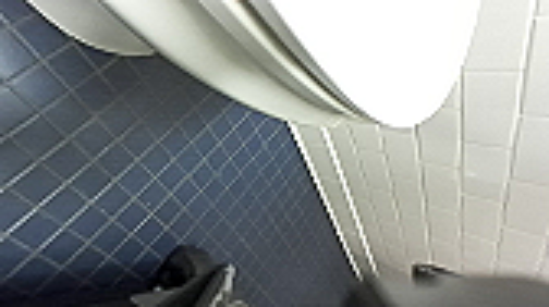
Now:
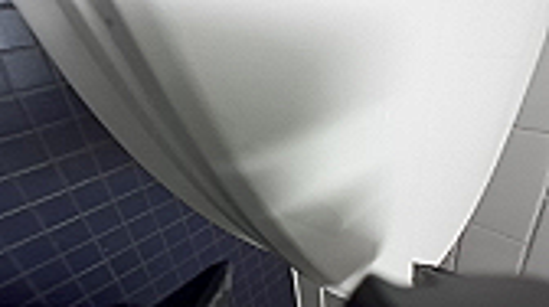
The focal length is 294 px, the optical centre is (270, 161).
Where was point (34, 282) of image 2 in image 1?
[100, 246]
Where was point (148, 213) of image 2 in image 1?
[172, 163]
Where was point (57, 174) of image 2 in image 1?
[79, 148]
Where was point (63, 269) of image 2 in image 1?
[119, 230]
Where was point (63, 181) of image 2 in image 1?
[87, 153]
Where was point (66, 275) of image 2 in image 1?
[124, 234]
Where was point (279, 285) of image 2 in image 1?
[307, 198]
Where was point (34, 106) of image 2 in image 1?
[30, 88]
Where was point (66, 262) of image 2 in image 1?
[120, 223]
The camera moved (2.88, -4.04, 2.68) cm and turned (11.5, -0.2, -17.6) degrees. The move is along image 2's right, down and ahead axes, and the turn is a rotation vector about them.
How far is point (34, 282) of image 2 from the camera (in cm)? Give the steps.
Match in image 1: (100, 246)
Lens distortion: small
With the camera's turn undone = (100, 246) rotated by (-11.5, 0.2, 17.6) degrees = (63, 252)
Parallax in y = 252 − 282 = -30 px
Pixels from centre = 252 − 161 = 91 px
Depth = (focal length × move down − pixels from centre × move ahead) / parallax = (294 × (-4.04) − 91 × 2.68) / (-30) = (-1187.76 − 243.88) / (-30) = -1431.64 / (-30) = 47.7 cm
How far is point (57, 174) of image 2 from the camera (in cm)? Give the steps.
Match in image 1: (79, 148)
Lens distortion: small
With the camera's turn undone = (79, 148) rotated by (-11.5, 0.2, 17.6) degrees = (86, 150)
Parallax in x = 86 − 57 = 29 px
Pixels from centre = 86 − 270 = -184 px
Depth = (focal length × move right − pixels from centre × move ahead) / parallax = (294 × 2.88 − (-184) × 2.68) / 29 = (846.72 − (-493.12)) / 29 = 1339.84 / 29 = 46.2 cm
